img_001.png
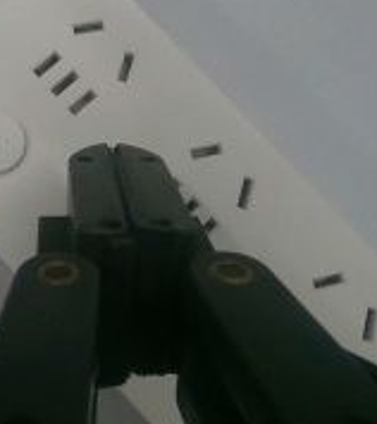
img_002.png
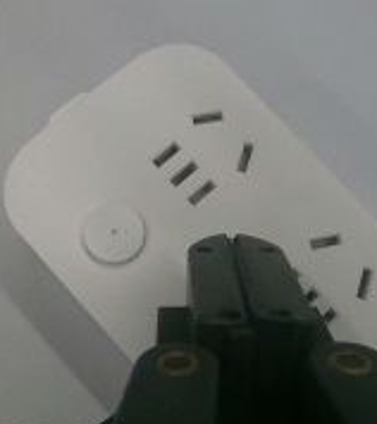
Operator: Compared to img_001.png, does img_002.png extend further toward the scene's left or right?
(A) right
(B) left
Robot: B
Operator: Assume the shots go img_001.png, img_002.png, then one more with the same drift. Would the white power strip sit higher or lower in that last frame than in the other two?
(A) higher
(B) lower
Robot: B
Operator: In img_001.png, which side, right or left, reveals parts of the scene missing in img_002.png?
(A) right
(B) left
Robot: A
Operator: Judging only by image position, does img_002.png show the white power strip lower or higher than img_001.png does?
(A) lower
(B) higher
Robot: A
